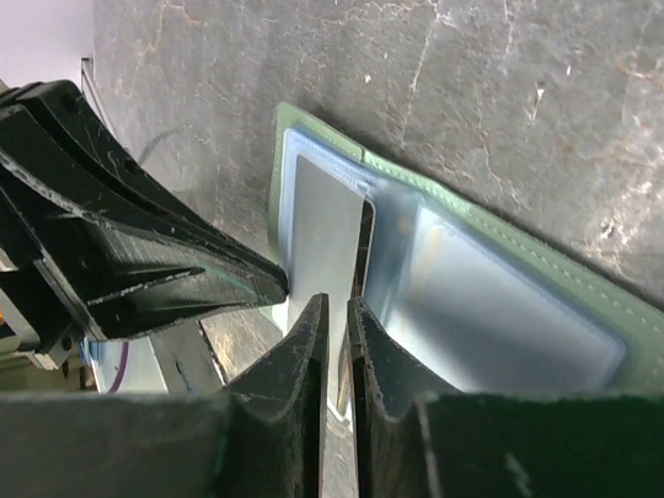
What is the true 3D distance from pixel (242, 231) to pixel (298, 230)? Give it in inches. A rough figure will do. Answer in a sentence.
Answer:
Between pixel (242, 231) and pixel (298, 230), the distance is 3 inches.
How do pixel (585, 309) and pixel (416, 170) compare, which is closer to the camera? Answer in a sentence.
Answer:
From the camera's viewpoint, the closer of pixel (585, 309) and pixel (416, 170) is pixel (585, 309).
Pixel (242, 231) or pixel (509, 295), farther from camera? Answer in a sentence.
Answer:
Of pixel (242, 231) and pixel (509, 295), the one farther from the camera is pixel (242, 231).
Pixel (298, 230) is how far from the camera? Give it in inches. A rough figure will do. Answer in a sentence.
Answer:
The scene depth at pixel (298, 230) is 8 inches.
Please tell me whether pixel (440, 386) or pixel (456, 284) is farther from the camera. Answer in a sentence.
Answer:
Of pixel (440, 386) and pixel (456, 284), the camera is farther from pixel (456, 284).
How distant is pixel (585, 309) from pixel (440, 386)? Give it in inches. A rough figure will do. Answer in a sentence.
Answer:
The distance from pixel (440, 386) to pixel (585, 309) is 2 inches.
